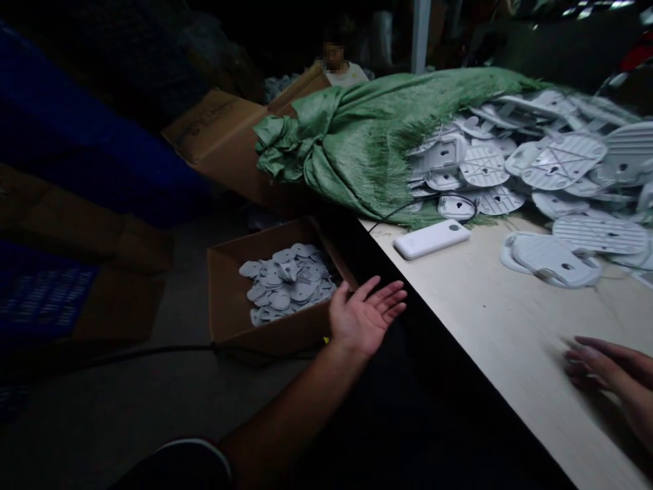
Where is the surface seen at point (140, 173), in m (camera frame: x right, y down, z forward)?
(-1.226, -0.634, 1.602)

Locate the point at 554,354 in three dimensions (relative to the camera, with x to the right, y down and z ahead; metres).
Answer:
(0.321, 0.206, 0.267)

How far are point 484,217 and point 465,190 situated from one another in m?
0.093

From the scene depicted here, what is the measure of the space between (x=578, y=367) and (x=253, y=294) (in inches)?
47.54

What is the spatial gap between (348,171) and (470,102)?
30.7cm

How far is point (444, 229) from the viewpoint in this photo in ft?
1.391

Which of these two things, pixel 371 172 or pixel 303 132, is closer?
pixel 371 172

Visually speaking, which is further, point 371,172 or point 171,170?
point 171,170

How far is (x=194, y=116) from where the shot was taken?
0.929m

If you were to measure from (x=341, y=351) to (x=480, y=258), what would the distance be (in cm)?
33.8

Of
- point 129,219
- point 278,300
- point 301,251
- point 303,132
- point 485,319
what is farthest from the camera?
point 129,219

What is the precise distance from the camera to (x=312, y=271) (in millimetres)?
1130

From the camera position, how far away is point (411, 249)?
415 millimetres

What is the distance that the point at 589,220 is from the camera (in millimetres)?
349

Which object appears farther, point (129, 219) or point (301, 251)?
point (129, 219)

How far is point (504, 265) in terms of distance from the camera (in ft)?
1.207

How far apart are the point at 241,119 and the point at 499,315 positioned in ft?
3.328

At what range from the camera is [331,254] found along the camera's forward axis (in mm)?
912

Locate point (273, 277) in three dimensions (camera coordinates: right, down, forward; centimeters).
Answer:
(-27.7, 23.4, 120.4)

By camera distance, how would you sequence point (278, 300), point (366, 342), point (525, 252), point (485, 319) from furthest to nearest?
point (278, 300), point (525, 252), point (485, 319), point (366, 342)

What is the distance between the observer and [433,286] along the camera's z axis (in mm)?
379

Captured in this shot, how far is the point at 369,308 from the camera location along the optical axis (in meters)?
0.355

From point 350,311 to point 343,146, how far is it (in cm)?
46.4
